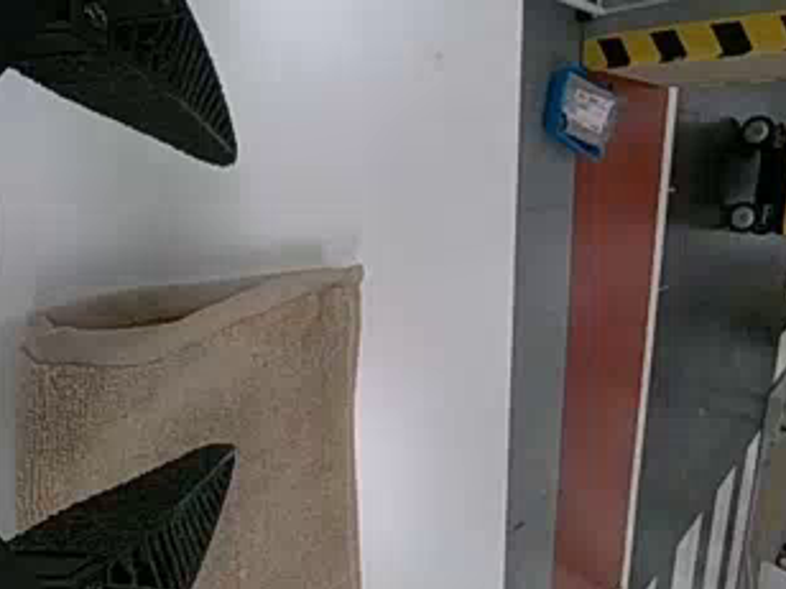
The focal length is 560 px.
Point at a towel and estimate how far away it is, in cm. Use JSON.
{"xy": [284, 421], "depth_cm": 30.1}
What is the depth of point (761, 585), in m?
6.20
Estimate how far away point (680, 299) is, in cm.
323.5
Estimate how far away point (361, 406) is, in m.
0.36
